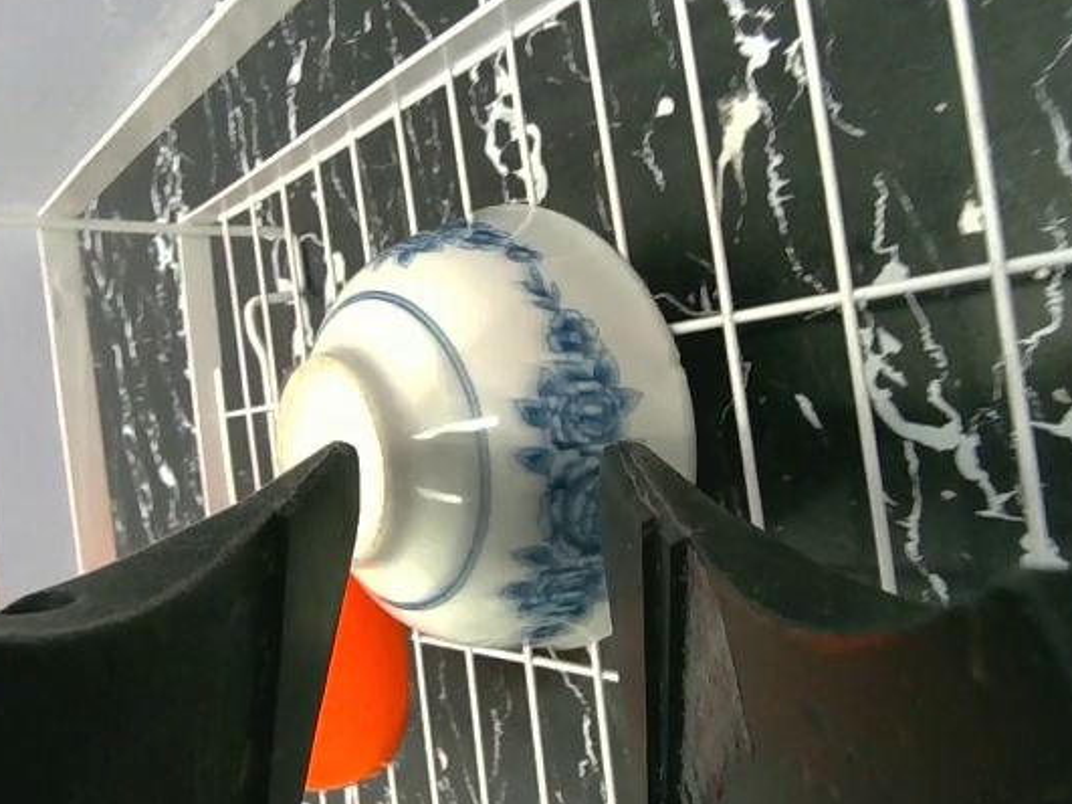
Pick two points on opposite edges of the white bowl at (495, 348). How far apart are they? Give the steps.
Real size ≈ 9.9 cm
Opposite edges: (392, 611), (596, 237)
Size in the image = √((596 - 392)² + (611 - 237)²) = 426 px
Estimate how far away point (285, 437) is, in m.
0.186
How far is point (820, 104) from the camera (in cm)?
19.5
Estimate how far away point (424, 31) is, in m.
0.303
